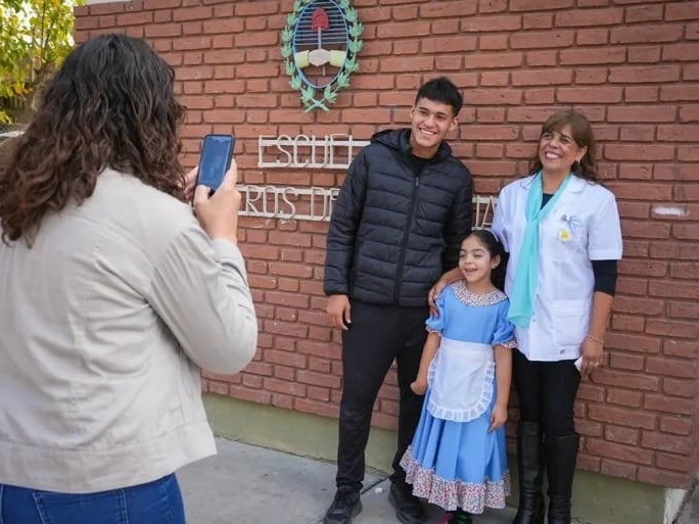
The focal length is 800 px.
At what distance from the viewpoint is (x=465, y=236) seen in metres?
3.49

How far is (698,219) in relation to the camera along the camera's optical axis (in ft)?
10.5

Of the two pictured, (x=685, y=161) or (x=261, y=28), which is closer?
(x=685, y=161)

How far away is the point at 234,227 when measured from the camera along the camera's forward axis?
1644 mm

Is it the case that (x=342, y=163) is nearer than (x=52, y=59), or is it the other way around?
(x=342, y=163)

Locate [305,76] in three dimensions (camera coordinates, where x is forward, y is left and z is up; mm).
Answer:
(4124, 228, 955)

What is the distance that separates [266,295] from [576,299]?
1.80 m

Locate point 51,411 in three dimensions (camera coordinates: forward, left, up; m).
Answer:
(1.47, 0.54, -0.27)

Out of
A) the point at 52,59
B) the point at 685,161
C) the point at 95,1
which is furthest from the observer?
the point at 52,59

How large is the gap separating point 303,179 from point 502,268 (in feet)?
4.02

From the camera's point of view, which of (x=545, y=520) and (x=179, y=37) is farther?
(x=179, y=37)

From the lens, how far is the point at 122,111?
59.3 inches

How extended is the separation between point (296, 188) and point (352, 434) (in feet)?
4.42

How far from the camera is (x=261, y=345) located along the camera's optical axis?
4424 millimetres

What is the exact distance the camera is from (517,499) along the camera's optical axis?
370 cm

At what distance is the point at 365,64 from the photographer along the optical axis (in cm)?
396

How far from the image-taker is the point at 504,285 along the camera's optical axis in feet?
11.4

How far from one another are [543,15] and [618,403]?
66.8 inches

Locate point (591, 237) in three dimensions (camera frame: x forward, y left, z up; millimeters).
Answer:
(3116, -936, 95)

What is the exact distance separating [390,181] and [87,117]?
2.05 meters

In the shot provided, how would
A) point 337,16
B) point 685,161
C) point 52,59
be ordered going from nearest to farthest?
point 685,161 → point 337,16 → point 52,59

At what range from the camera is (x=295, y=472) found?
414 cm

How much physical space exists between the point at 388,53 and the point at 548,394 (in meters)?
1.78
